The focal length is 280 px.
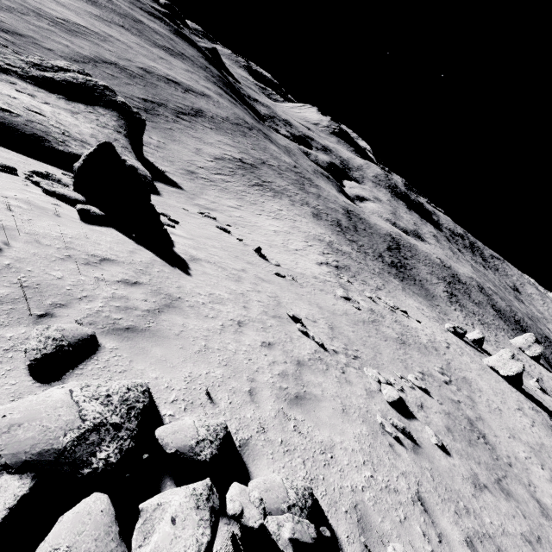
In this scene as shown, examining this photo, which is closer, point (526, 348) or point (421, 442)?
point (421, 442)

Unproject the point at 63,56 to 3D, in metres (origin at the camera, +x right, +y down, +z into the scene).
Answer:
(-35.75, -36.91, 46.41)

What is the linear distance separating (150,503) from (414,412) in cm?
1014

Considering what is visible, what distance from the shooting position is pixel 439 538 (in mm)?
5008

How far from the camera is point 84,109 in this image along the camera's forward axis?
28359mm

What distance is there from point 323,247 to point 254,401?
3201 cm

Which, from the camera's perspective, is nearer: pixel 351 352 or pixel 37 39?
pixel 351 352

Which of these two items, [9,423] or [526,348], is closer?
[9,423]

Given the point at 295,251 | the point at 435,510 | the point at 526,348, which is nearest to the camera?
the point at 435,510

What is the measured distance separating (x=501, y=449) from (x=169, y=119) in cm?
6223

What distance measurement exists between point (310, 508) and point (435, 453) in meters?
6.63

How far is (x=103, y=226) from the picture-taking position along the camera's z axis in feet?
31.5

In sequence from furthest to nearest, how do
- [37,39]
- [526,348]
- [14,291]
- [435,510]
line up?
[526,348], [37,39], [435,510], [14,291]

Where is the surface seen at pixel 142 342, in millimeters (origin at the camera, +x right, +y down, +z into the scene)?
(-2623, 1316, 5434)

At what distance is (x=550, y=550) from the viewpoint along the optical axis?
7.24m

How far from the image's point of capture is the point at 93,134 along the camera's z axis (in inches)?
958

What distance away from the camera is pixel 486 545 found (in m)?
5.74

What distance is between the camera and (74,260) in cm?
664

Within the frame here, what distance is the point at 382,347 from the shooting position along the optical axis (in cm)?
1536

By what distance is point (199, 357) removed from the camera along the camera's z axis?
5.99 m

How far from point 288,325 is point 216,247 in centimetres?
754

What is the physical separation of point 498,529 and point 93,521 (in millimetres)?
9076

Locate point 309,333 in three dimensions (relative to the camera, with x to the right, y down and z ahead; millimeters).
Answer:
(1359, 2348, 11297)
